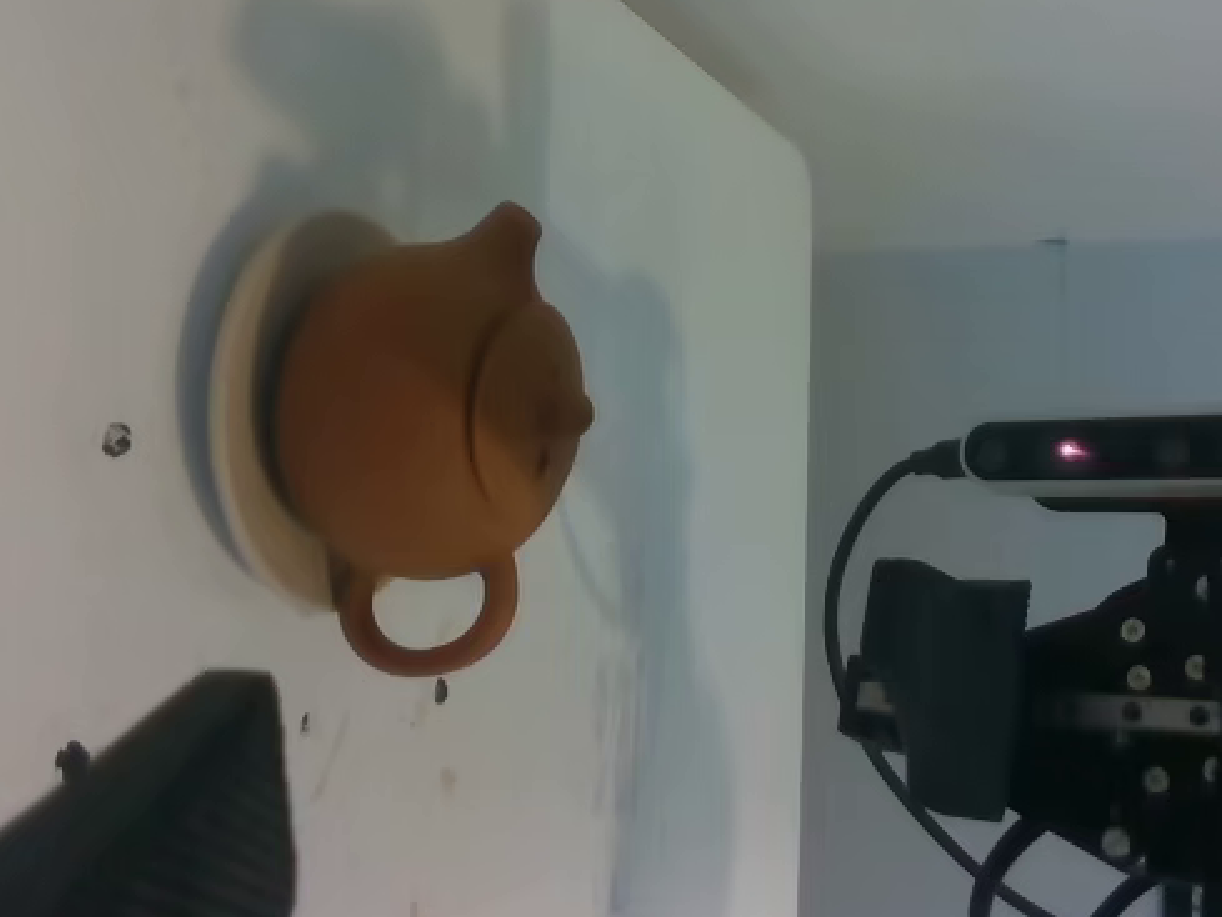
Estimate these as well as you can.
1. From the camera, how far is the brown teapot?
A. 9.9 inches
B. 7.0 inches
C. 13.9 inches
C
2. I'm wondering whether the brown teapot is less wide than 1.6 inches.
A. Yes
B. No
B
